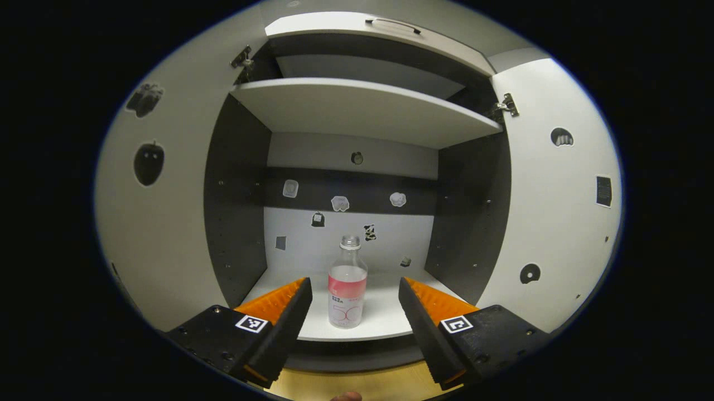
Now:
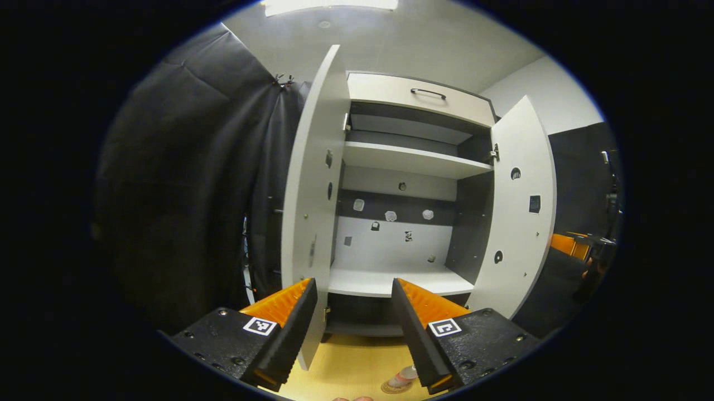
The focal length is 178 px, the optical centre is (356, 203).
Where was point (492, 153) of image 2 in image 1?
[500, 106]
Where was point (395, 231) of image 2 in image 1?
[348, 226]
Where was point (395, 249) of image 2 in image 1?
[351, 251]
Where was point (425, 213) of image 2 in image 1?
[393, 197]
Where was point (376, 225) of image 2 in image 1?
[319, 218]
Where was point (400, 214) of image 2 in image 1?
[355, 201]
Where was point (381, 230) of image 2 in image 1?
[328, 226]
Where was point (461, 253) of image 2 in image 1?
[448, 255]
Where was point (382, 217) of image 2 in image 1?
[328, 206]
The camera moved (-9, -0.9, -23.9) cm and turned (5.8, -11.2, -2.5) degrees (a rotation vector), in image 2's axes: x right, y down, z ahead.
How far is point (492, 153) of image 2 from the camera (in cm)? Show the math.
Match in image 1: (500, 106)
Lens distortion: too large to triangulate
Estimated depth ~ 40.3 cm
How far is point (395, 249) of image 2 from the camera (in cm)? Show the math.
Match in image 1: (351, 251)
Lens distortion: too large to triangulate
Estimated depth ~ 70.0 cm
